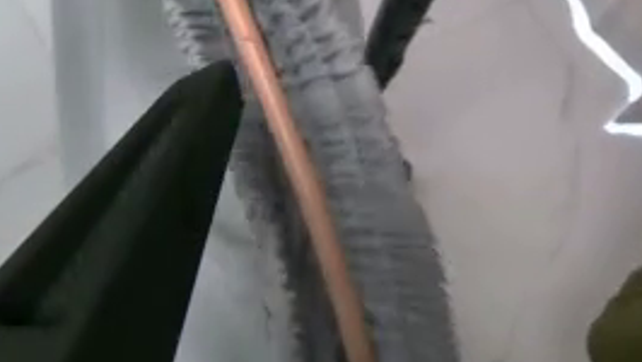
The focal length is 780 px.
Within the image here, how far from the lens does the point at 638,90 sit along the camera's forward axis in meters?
1.427

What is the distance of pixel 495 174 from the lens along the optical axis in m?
1.347

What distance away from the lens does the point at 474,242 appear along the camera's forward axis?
129.2 cm

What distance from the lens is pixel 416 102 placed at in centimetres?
137.9

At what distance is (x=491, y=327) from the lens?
4.072ft

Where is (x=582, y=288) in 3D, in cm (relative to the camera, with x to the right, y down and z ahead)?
(44.3, 18.3, 128.6)

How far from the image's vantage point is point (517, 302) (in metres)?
1.260

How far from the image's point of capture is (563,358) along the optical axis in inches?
48.60

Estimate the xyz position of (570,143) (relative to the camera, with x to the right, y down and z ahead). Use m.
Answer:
(0.462, -0.068, 1.392)

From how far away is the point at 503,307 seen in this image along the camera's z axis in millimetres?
1256

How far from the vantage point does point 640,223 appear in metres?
1.345

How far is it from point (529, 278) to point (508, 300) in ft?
0.186

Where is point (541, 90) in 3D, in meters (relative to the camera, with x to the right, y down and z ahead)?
(0.419, -0.171, 1.429)
